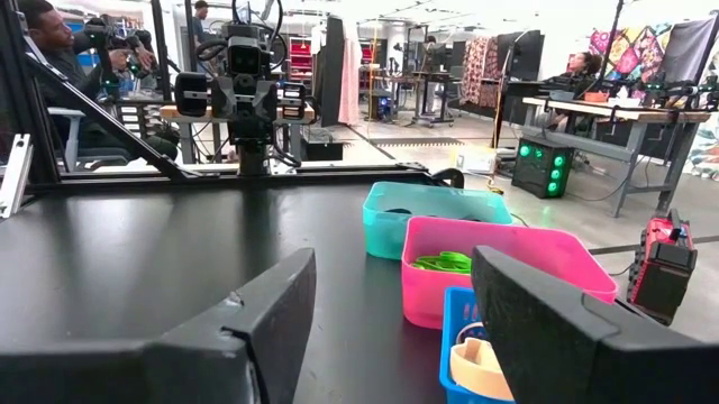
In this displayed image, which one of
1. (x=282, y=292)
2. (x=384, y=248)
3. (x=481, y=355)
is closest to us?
(x=282, y=292)

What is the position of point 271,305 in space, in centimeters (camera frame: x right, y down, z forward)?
(-1.6, 2.0, 6.9)

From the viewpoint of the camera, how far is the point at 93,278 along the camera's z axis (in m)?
0.382

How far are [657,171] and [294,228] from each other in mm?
3611

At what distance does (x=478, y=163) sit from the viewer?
2.902m

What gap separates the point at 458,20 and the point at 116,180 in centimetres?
401.8

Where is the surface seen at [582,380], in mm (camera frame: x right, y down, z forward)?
(39, 31, 62)

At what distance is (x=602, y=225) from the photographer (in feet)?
8.130

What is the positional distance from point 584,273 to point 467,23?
4.096m

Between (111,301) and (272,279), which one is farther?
(111,301)

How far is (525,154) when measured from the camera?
9.336 feet

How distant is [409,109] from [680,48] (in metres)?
2.363

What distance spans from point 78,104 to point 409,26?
12.737 ft

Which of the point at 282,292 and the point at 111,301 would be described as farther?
the point at 111,301

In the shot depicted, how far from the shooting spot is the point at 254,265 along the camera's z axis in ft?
1.385

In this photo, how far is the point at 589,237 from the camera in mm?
2279

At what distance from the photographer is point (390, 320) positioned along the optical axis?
1.129 feet

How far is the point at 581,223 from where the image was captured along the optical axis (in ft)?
8.145

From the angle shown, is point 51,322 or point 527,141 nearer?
point 51,322

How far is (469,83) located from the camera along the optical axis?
317.7 cm

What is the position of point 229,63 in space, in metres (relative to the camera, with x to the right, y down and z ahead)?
(-0.182, -0.200, 0.526)

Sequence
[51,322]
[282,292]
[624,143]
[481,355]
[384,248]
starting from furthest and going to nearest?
[624,143] > [384,248] > [51,322] > [481,355] > [282,292]

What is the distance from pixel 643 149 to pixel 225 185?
113.99 inches
